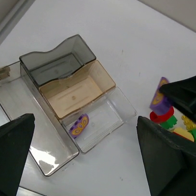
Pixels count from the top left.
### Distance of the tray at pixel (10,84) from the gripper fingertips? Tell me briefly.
roughly 34.0 centimetres

